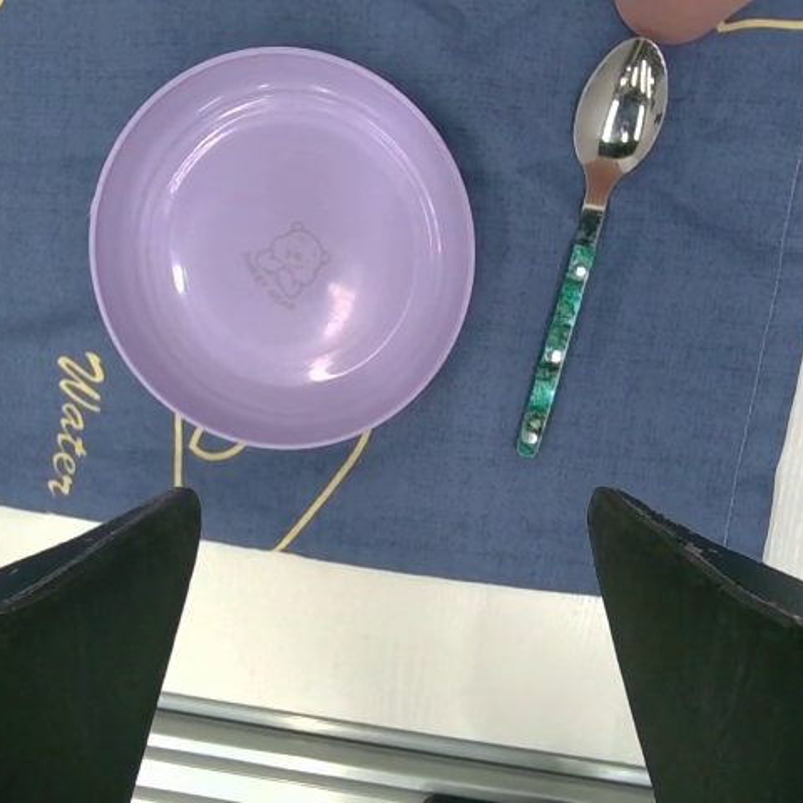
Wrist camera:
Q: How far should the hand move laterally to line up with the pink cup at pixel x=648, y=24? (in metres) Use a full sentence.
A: Seen from the wrist camera, the pink cup at pixel x=648, y=24 is offset from the fingertips by 0.120 m right.
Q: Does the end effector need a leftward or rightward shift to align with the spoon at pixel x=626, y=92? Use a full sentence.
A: To reach the spoon at pixel x=626, y=92, the hand has to go right.
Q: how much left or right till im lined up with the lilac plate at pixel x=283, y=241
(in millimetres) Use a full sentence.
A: To line the gripper up with the lilac plate at pixel x=283, y=241, it needs to move 63 mm left.
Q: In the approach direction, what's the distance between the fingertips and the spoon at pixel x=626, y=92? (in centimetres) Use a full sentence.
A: Counting only the direction the gripper points, the spoon at pixel x=626, y=92 is ahead of the jaw tips by 22.8 cm.
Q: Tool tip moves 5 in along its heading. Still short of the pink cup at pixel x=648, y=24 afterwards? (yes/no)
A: yes
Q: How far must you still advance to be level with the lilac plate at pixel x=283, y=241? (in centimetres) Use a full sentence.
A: The fingertips would come level with the lilac plate at pixel x=283, y=241 after a forward move of 21.6 cm.
